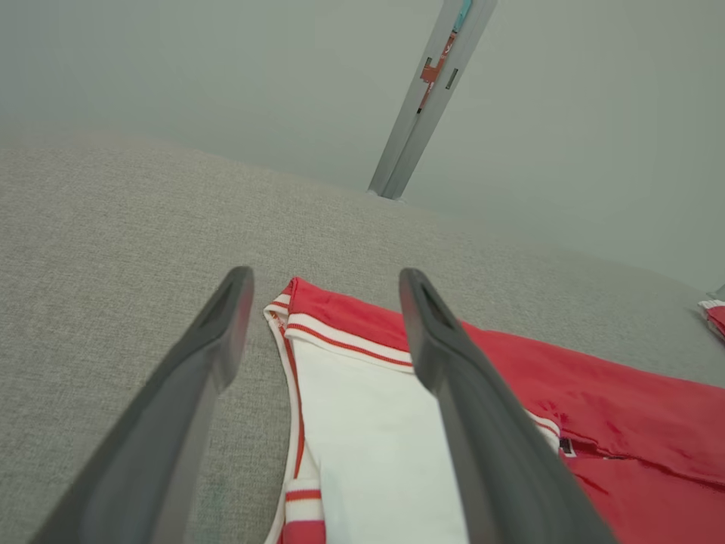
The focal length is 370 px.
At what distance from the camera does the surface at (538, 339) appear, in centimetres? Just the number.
32.4

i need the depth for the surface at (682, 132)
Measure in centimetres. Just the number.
77.3

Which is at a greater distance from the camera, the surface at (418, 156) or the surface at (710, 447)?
surface at (418, 156)

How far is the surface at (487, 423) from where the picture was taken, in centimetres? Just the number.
6.9

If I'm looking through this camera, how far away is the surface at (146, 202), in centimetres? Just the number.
27.8

